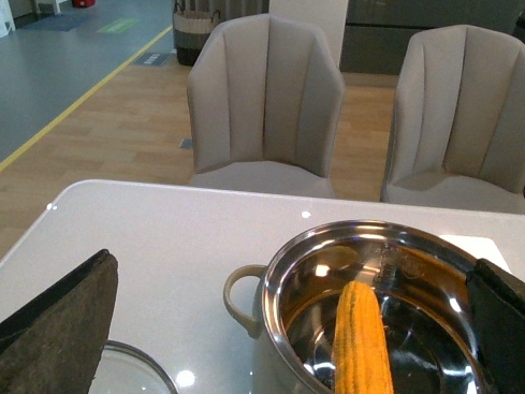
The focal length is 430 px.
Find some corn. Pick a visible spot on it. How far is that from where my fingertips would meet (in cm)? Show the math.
Where the fingertips would meet: pixel (289, 269), depth ≈ 10.2 cm
Corn: pixel (363, 384), depth ≈ 35.4 cm
Forward = object depth - fingertip depth = 35.4 - 10.2 = 25.2 cm
Right of the fingertips ≈ 8.4 cm
Down from the fingertips ≈ 14.9 cm
Total distance = √(forward² + right² + down²) = √(25.2² + 8.4² + 14.9²) = 30.5 cm
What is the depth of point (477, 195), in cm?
132.8
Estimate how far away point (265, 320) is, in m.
0.363
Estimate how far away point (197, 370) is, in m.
0.475
